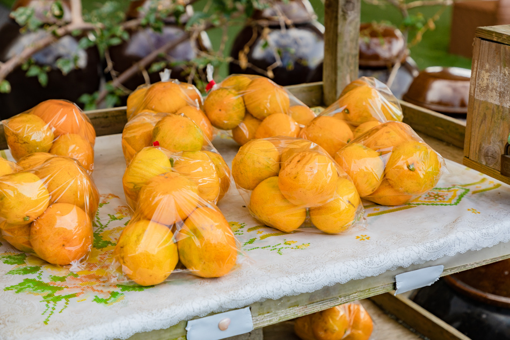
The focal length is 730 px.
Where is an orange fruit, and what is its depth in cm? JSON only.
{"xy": [207, 243], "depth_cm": 79.0}
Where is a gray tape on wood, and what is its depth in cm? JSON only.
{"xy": [417, 279], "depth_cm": 88.9}
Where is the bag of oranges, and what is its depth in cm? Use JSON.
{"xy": [173, 219], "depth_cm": 80.1}
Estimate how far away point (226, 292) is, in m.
0.80
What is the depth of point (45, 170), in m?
0.85
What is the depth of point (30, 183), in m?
0.82
